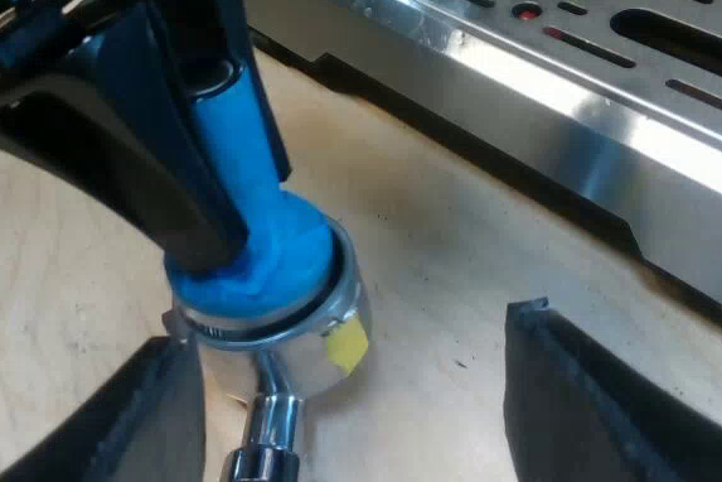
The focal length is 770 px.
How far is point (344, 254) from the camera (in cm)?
23.6
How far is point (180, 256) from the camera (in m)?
0.212
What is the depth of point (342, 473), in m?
0.235
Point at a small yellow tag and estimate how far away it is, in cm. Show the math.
Pixel: (345, 343)
Edge pixels: (332, 361), (364, 329)
Size in pixels = sqrt((364 - 332)^2 + (361 - 329)^2) = 45 px
Actual size ≈ 1.4 cm
Depth = focal length * actual size / size in pixels = 770 * 1.4 / 45 = 24.0 cm
